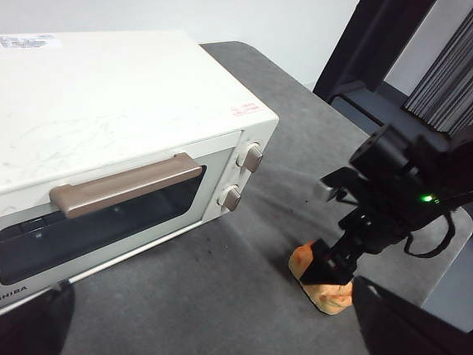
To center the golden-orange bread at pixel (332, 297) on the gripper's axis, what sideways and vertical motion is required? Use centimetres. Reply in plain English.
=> The alignment correction needed for the golden-orange bread at pixel (332, 297) in gripper coordinates is 15.7cm to the right and 22.8cm down.
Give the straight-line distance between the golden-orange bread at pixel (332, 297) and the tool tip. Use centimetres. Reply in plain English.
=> From the fingertips, the distance to the golden-orange bread at pixel (332, 297) comes to 42.3cm.
